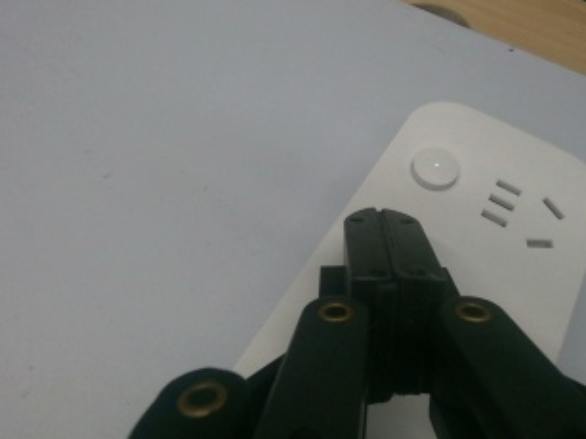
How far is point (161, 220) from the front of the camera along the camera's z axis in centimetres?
15.2

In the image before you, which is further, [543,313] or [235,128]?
[235,128]

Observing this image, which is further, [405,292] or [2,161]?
[2,161]

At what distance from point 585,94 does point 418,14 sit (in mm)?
89

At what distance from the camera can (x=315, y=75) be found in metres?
0.185

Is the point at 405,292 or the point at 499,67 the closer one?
the point at 405,292

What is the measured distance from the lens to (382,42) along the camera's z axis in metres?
0.195

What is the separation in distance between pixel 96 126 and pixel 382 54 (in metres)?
0.128

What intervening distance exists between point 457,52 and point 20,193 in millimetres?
194

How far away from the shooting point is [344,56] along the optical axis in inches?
7.52

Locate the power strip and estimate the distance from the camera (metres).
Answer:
(518, 268), 0.110 metres

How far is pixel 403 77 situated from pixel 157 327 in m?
0.144

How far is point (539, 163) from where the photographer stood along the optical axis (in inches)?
4.92

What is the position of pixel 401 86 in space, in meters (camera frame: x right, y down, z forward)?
(0.049, -0.059, 0.182)

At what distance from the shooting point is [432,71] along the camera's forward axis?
0.186m

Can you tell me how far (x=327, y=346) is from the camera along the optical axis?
0.062 metres

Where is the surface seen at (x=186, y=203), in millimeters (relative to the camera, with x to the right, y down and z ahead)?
(-38, -6, 155)

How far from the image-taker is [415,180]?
0.124m
